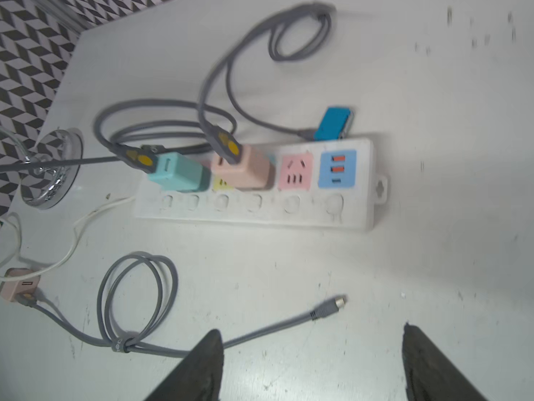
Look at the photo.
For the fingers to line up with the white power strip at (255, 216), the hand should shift 4.6 cm to the left.
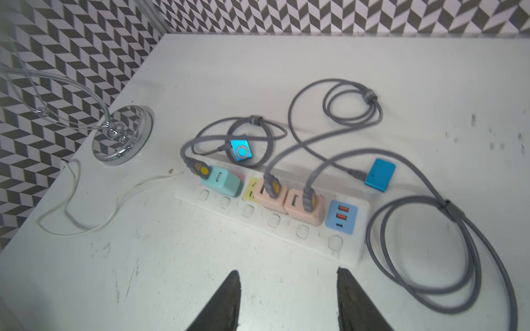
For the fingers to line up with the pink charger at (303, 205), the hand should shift 2.6 cm to the right.
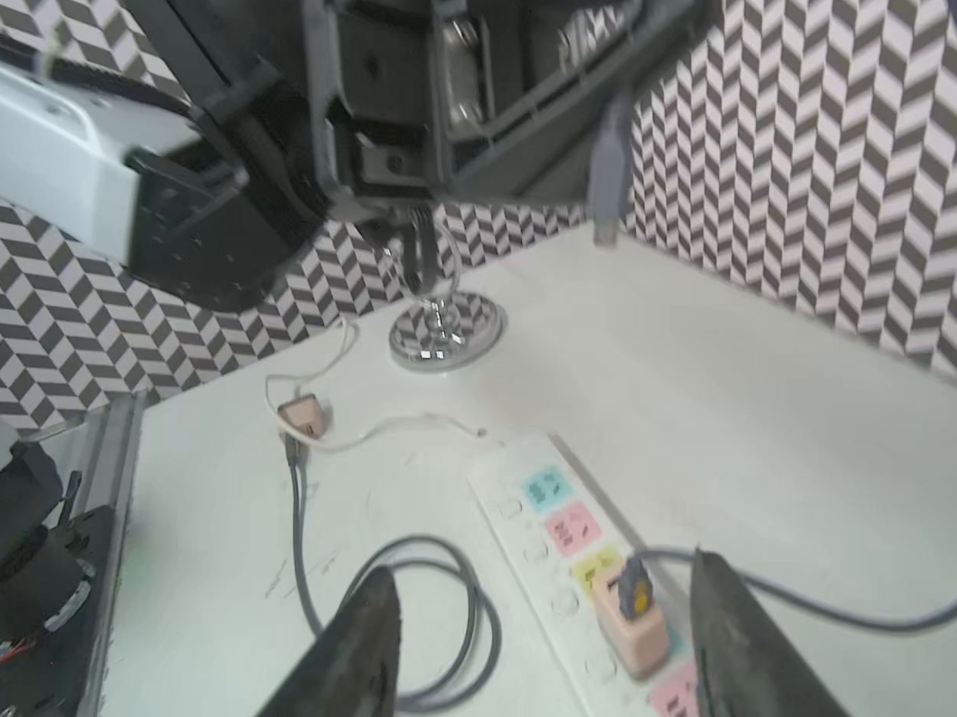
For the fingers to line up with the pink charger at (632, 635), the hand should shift 6.8 cm to the right.
